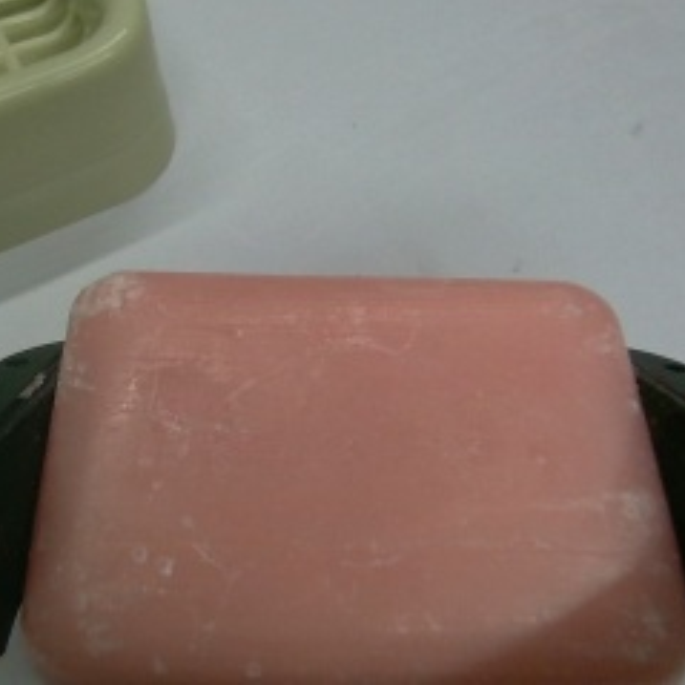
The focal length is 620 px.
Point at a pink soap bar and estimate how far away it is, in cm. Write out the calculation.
Pixel: (353, 497)
Edge pixels: (44, 478), (657, 478)
Size in pixels = 657 - 44 = 613 px
Actual size: about 7.1 cm
Depth = focal length * actual size / size in pixels = 620 * 7.1 / 613 = 7.2 cm
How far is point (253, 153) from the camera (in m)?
0.141
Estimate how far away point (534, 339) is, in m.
0.077
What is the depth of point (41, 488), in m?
0.073
